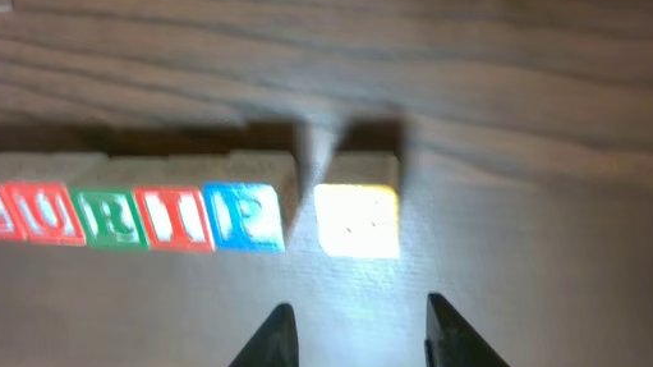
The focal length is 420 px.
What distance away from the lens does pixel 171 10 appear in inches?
6.45

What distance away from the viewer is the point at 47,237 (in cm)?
19.3

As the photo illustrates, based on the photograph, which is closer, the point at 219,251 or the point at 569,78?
the point at 569,78

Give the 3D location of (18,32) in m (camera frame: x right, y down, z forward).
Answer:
(-0.130, -0.064, 0.180)

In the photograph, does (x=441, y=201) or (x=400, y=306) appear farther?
(x=400, y=306)

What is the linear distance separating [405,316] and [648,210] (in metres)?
0.122

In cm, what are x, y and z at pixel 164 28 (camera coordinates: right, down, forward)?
(-6.5, -6.2, 16.8)

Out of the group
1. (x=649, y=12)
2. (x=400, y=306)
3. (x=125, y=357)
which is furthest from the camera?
(x=125, y=357)

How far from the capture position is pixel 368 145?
17.6 centimetres

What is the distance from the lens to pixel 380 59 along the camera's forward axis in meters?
0.158

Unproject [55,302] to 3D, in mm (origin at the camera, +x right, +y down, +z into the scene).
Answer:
(-166, 73, 263)

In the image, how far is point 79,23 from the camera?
0.174 meters

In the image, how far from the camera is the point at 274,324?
81mm

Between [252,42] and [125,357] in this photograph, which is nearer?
[252,42]

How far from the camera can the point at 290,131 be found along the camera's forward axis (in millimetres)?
179

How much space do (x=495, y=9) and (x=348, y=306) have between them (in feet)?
0.517

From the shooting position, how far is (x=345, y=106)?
6.69 inches

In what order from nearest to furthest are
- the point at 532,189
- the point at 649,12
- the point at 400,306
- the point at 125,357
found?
the point at 649,12 → the point at 532,189 → the point at 400,306 → the point at 125,357

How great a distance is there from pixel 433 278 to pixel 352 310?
0.049m

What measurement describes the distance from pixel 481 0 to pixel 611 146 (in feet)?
0.257

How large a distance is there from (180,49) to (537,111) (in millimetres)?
144

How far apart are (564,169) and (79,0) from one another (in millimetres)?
208

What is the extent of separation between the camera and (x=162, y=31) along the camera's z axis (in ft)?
0.553
